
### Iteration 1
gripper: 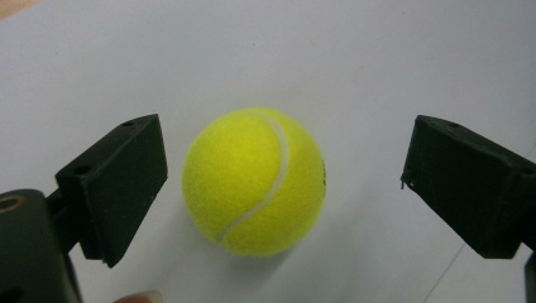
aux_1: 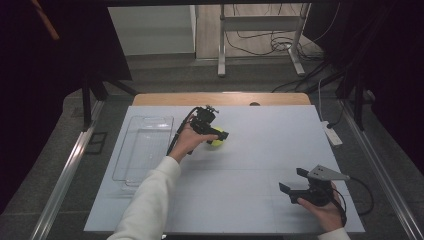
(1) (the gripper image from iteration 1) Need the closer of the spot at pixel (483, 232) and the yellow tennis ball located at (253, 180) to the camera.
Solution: spot at pixel (483, 232)
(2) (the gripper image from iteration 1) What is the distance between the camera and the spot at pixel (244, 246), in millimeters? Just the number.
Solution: 107

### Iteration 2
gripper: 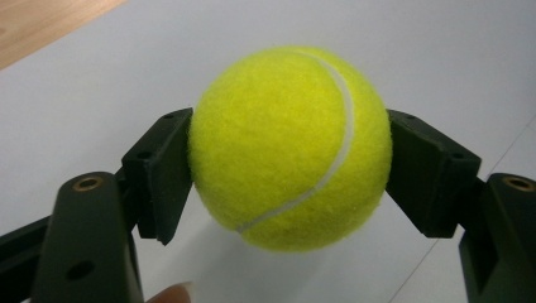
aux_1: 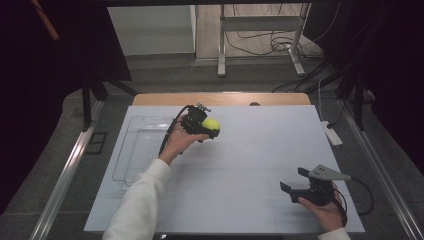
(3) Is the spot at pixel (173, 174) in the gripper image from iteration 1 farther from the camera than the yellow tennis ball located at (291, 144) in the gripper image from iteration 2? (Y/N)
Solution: Y

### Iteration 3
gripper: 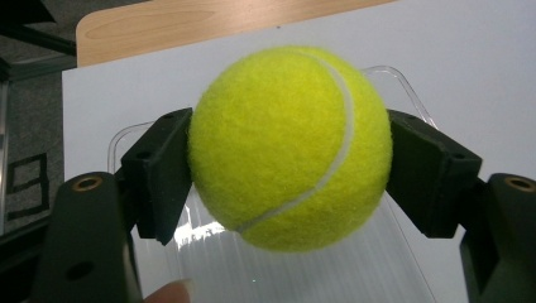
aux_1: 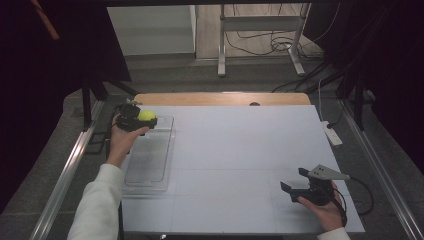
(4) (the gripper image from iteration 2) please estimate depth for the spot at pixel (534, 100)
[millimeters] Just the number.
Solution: 229
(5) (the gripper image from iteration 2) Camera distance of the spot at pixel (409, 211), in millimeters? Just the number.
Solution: 90
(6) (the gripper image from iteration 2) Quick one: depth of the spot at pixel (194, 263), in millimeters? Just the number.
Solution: 165
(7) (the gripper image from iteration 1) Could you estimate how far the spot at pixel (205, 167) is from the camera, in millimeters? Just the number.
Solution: 103
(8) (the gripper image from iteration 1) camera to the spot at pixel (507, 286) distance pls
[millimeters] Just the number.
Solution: 162
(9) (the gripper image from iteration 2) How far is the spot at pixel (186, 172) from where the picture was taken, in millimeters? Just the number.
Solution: 98
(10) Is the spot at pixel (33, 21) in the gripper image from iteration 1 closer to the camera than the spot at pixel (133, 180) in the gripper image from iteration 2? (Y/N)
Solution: N
